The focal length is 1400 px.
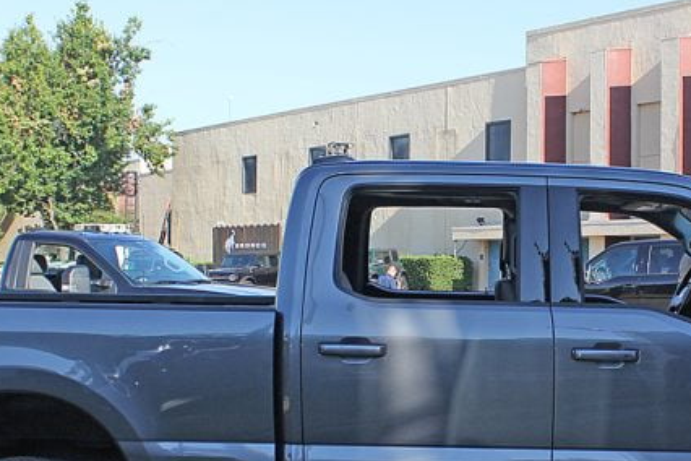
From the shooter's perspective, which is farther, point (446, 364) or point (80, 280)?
point (80, 280)

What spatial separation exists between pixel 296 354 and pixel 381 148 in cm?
4460

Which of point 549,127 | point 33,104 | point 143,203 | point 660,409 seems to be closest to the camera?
point 660,409

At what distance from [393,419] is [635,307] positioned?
1111 millimetres

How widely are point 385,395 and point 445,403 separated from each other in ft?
0.80

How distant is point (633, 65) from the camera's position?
4031 centimetres

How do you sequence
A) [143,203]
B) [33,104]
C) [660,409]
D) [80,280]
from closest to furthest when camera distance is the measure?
1. [660,409]
2. [80,280]
3. [33,104]
4. [143,203]

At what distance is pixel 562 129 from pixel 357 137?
410 inches

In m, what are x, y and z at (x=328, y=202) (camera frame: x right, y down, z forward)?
(-0.07, -0.12, 5.99)

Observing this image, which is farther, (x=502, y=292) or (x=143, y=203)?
(x=143, y=203)

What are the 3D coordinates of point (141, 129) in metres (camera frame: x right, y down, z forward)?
(-8.16, -4.06, 57.47)

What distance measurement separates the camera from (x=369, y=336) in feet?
18.5

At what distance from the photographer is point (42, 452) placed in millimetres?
6198

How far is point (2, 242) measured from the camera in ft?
207

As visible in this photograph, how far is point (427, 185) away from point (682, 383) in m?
1.37

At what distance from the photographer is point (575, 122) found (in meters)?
42.7

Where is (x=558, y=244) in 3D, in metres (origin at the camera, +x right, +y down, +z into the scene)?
(0.90, 0.06, 5.82)

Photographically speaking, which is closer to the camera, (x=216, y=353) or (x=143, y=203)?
(x=216, y=353)

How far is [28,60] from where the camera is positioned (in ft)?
182

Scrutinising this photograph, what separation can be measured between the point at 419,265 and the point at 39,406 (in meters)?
2.37

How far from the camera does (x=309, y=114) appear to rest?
2126 inches

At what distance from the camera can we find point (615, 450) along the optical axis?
18.2 ft

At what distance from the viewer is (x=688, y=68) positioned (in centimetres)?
3798
